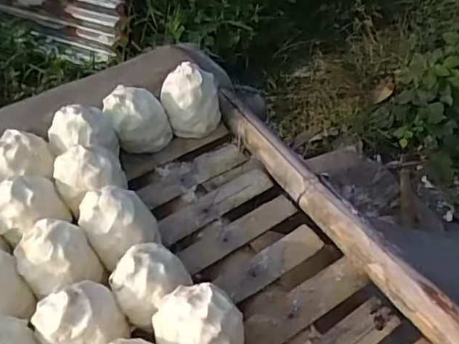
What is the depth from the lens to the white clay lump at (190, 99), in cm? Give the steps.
Edges: (190, 61), (190, 138)
True span across the view ≈ 11.9 cm
Span in pixels = 138 - 61 = 77 px
Focal length ≈ 530 px
Distance = focal length * true span / span in pixels = 530 * 11.9 / 77 = 81.9 cm
